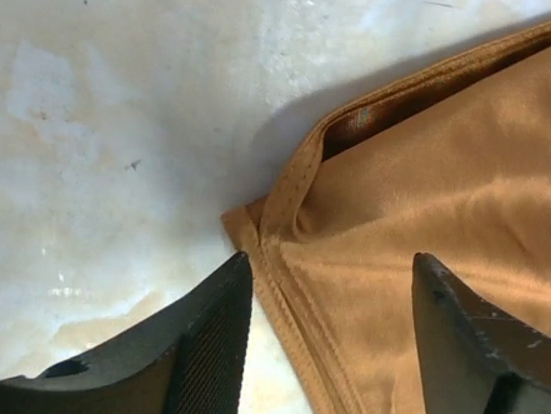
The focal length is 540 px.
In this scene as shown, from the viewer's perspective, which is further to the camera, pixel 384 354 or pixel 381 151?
pixel 384 354

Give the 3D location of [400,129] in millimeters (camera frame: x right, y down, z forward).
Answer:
(39, -24, 165)

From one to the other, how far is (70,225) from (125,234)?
0.014 m

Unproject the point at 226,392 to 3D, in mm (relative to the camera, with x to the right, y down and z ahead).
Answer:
(-10, 37, 111)

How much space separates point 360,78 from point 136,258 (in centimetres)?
8.2

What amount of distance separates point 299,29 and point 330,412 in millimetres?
147

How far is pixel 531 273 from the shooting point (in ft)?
0.697

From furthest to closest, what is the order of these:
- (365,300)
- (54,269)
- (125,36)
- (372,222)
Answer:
(365,300) > (372,222) > (54,269) > (125,36)

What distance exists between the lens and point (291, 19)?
0.140m

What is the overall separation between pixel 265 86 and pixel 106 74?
4.0cm

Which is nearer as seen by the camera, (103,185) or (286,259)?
(103,185)

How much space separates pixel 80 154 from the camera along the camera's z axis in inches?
5.45

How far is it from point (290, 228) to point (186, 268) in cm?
3.3

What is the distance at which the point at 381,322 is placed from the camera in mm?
199

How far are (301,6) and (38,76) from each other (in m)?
0.066

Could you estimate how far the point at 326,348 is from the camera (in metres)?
0.195

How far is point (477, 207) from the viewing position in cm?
18.6

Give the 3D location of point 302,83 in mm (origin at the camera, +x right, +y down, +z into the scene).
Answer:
(8, -34, 149)

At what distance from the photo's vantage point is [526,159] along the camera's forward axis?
7.41 inches

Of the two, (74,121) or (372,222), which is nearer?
(74,121)

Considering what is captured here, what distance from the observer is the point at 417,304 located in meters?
0.134

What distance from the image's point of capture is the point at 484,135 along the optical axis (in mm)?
176

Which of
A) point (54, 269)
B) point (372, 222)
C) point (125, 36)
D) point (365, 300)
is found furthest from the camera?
point (365, 300)
